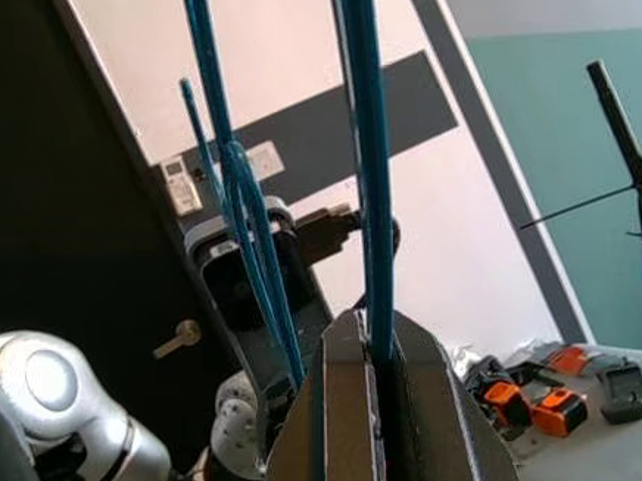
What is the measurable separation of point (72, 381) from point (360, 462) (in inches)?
12.44

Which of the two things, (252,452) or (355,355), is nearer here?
(355,355)

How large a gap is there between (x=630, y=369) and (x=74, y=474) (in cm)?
94.8

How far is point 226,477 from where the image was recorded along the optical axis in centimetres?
37.1

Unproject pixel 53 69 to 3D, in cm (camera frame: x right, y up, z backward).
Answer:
(-49.5, 31.9, -111.0)

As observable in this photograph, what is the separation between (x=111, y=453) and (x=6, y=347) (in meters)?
0.097

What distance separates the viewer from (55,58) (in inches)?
43.69

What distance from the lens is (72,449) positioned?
0.347m

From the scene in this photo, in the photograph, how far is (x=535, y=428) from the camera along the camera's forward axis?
1007 millimetres

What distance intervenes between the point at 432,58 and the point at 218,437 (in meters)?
1.064

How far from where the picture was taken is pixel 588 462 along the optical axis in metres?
0.906

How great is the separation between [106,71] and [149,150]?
0.527 ft

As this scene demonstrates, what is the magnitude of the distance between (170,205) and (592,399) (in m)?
0.830

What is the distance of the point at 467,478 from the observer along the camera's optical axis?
0.217ft

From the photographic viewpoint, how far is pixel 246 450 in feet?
1.164

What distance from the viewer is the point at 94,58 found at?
1.089 meters

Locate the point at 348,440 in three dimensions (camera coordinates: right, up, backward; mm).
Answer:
(3, -24, -70)

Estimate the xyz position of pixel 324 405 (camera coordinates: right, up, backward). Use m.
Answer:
(0.001, -0.021, -0.076)

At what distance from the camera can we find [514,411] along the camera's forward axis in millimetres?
1020
